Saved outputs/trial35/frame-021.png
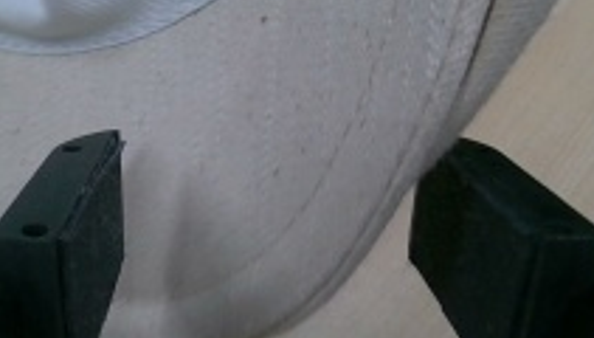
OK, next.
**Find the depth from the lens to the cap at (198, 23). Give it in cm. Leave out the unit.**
14.1

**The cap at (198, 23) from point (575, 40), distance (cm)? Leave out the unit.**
23.2

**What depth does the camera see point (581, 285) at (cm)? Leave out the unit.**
8.1

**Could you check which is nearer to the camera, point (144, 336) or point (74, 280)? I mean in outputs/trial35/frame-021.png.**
point (74, 280)

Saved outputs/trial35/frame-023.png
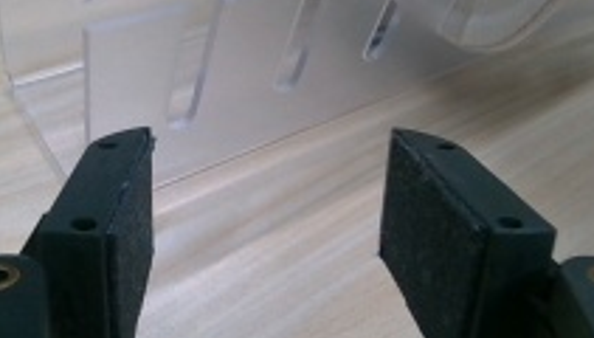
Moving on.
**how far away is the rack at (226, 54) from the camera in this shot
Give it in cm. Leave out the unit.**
16.5

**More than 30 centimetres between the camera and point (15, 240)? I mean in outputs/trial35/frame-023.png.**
no

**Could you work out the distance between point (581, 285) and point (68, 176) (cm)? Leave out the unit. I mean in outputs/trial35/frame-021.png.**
7.3

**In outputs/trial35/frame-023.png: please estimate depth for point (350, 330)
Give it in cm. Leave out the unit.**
17.5

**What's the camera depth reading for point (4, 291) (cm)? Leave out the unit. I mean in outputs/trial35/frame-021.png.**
7.4

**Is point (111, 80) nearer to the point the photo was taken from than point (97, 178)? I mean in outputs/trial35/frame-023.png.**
no

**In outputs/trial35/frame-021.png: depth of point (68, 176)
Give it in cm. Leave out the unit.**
9.2

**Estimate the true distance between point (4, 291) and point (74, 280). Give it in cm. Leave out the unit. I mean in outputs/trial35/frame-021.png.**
0.9

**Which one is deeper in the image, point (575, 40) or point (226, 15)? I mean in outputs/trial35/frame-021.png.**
point (575, 40)

